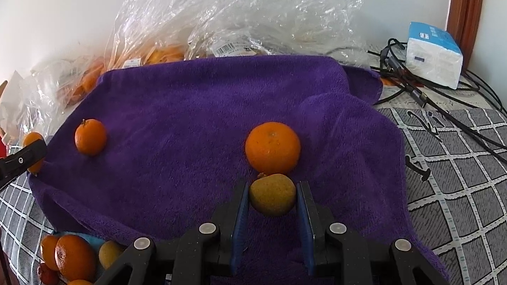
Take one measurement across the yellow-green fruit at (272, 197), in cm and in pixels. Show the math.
Physical span ≈ 2.2 cm
Edge pixels: (269, 175), (276, 216)
Apparent span = √((276 - 269)² + (216 - 175)²) = 42 px
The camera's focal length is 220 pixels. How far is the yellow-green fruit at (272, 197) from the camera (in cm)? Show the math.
Distance from the camera = focal length × physical span / apparent span = 220 × 2.2 / 42 = 11.5 cm
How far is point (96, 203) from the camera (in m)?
0.14
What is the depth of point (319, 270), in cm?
6.4
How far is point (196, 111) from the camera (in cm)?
22.0
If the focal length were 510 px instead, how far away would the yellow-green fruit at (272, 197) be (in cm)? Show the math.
Distance from the camera = focal length × physical span / apparent span = 510 × 2.2 / 42 = 26.7 cm
